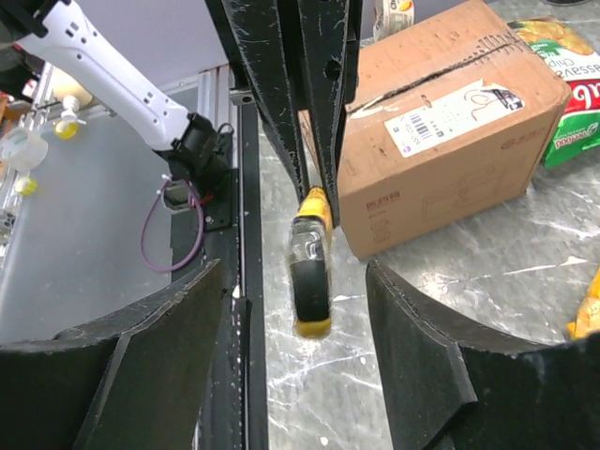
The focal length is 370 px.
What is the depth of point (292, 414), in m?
0.471
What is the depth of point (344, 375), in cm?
47.4
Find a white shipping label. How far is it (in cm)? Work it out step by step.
Position in the image: (475, 105)
Endpoints: (394, 140), (509, 91)
Apparent size = √((509 − 394)² + (140 − 91)²) = 125 px
Physical size ≈ 12.5 cm
Depth = focal length × physical size / apparent size = 370 × 12.5 / 125 = 37.0 cm
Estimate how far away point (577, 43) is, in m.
0.501
